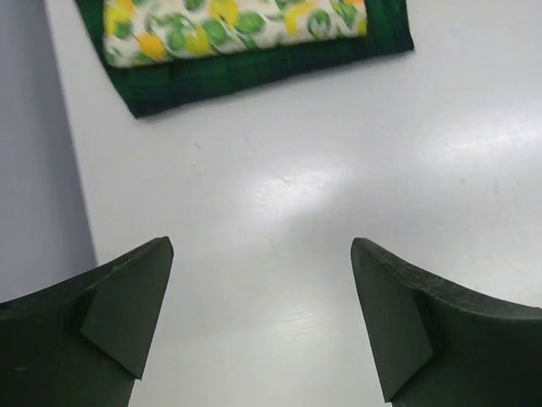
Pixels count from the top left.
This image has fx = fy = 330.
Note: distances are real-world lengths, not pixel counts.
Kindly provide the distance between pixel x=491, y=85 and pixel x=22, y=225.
46.9 cm
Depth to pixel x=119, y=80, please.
31.5 cm
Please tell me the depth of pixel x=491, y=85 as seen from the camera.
28.4 cm
